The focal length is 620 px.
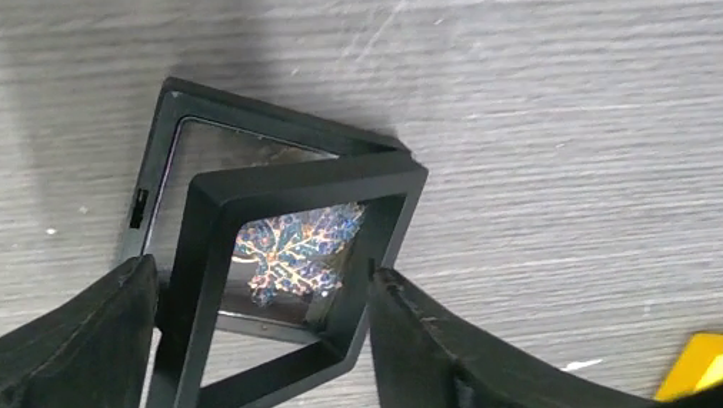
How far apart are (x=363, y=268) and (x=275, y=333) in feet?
0.11

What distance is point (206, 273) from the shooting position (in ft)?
0.40

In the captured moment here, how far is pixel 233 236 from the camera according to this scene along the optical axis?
12.2 centimetres

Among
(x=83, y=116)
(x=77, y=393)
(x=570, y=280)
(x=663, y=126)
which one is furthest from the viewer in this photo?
(x=570, y=280)

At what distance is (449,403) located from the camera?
86 mm

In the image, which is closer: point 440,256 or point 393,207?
point 393,207

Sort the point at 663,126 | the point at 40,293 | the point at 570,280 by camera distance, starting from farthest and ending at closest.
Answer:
the point at 570,280 → the point at 663,126 → the point at 40,293

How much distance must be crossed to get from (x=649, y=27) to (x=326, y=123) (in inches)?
3.67

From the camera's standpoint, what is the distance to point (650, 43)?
18.5 centimetres

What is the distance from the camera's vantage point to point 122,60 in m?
0.15

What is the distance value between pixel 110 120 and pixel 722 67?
0.17 metres

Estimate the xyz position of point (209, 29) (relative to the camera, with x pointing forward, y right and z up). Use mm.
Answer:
(150, -38, 44)

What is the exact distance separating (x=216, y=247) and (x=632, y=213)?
5.86 inches

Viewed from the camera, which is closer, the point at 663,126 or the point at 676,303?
the point at 663,126

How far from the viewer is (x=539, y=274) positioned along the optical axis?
0.22m

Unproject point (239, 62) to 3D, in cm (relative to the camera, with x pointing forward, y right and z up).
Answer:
(15.6, -3.2, 3.6)

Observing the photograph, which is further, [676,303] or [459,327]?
[676,303]

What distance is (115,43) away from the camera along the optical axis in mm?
145

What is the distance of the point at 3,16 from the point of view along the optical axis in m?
0.14

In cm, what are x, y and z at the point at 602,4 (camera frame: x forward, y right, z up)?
(17.6, 6.3, 5.3)

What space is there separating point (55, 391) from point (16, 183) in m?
0.10

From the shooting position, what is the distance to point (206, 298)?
124mm

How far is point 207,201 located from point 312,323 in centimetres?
7.6
